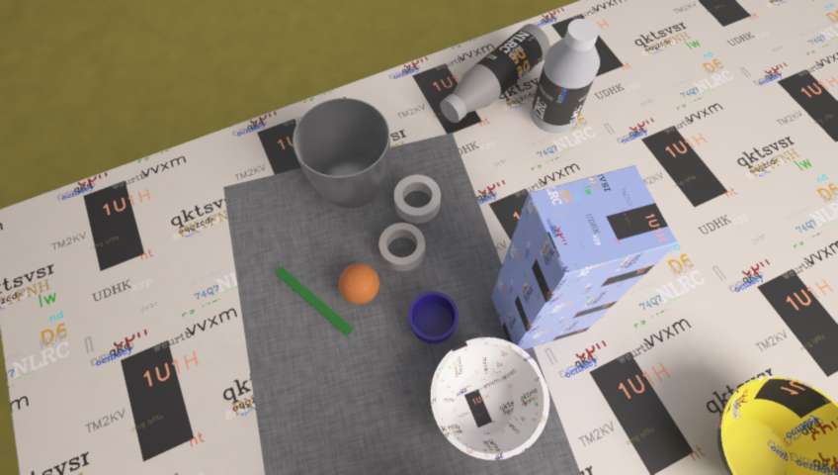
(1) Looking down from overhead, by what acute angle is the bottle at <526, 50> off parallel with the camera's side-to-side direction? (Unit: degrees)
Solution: 45
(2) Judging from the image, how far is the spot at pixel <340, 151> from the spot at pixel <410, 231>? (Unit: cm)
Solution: 13
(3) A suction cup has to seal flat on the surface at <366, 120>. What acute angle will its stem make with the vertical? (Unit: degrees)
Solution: 86
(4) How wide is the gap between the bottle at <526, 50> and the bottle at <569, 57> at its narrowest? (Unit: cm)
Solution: 3
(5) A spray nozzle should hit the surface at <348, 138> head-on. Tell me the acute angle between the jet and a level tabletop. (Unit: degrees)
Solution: 13
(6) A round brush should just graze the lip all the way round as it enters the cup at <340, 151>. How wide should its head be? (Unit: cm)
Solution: 9
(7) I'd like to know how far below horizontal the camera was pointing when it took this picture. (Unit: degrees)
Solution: 65
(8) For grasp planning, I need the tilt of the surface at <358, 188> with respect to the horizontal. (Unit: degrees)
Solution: 86
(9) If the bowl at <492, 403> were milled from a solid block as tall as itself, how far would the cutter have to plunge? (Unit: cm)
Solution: 4
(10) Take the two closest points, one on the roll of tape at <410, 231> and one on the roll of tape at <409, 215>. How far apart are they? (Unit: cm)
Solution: 1
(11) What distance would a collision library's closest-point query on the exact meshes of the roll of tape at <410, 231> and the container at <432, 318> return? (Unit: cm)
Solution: 4
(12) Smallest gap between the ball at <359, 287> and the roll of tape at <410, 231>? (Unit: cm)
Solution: 2
